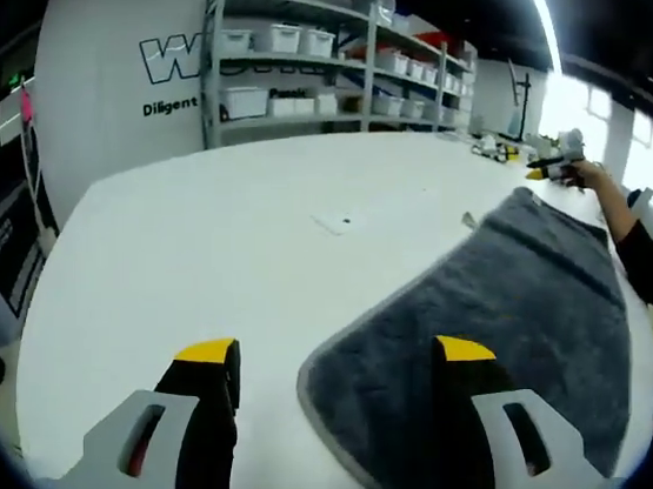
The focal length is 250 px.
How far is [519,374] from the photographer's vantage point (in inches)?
5.53

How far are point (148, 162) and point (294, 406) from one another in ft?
8.030

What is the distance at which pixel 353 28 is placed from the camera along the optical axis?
205.4 centimetres

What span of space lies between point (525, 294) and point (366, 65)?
8.254 ft

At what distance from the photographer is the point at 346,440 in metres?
0.117

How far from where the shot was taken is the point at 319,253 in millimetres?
281

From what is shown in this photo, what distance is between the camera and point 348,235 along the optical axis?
31.5 centimetres

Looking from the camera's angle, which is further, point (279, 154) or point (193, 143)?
point (193, 143)

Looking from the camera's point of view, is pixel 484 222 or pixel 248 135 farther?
pixel 248 135

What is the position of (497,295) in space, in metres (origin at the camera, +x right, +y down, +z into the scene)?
(0.183, 0.058, 0.220)

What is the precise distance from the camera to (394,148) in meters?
0.794

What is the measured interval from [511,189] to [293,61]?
2089mm

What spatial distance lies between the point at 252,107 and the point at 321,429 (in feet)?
7.414

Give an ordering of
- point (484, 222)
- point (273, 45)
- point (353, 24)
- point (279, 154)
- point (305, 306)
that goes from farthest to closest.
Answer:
point (353, 24) → point (273, 45) → point (279, 154) → point (484, 222) → point (305, 306)

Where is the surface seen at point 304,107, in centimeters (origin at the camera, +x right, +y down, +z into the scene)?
(-22.3, -132.3, 215.9)

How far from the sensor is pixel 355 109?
2742 mm

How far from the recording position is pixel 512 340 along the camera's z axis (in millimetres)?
171

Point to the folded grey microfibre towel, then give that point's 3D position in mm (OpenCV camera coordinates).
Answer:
(504, 303), at (185, 65, 209)
